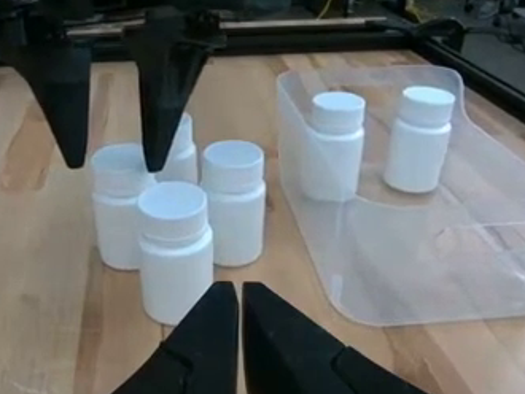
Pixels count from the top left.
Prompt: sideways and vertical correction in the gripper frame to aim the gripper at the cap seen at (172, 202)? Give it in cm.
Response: Left: 2.4 centimeters; down: 2.6 centimeters.

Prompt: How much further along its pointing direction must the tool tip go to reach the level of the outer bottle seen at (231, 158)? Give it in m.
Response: About 0.195 meters.

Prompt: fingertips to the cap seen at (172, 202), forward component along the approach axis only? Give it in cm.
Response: About 15.0 centimeters.

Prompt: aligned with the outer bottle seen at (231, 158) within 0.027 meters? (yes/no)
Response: Yes.

